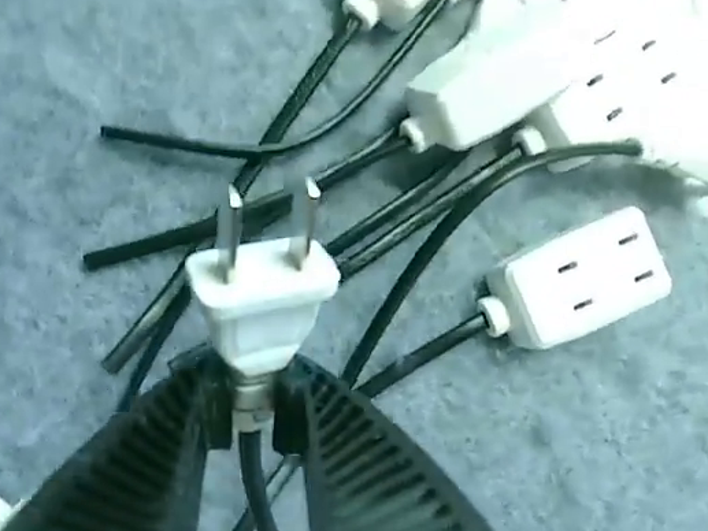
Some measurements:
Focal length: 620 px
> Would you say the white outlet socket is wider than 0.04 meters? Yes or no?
No
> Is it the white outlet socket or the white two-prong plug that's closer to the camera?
white two-prong plug
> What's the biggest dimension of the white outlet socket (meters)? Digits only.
0.049
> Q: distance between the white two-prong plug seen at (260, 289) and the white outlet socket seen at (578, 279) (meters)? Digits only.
0.119
